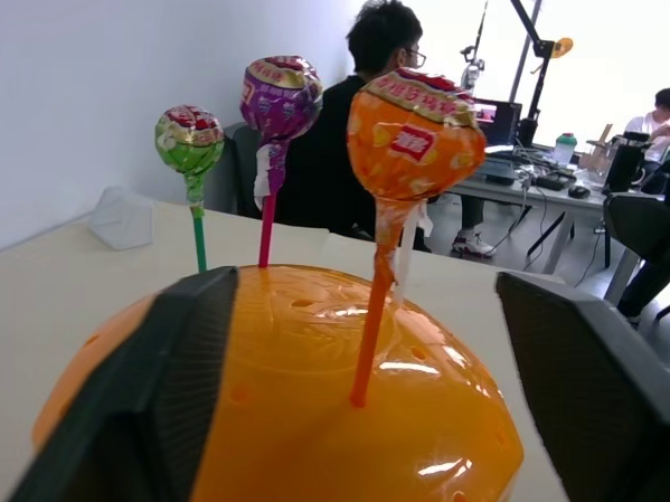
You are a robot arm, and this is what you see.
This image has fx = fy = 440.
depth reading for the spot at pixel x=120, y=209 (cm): 68.7
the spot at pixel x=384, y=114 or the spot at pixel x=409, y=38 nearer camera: spot at pixel x=384, y=114
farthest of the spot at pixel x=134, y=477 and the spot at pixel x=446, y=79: spot at pixel x=446, y=79
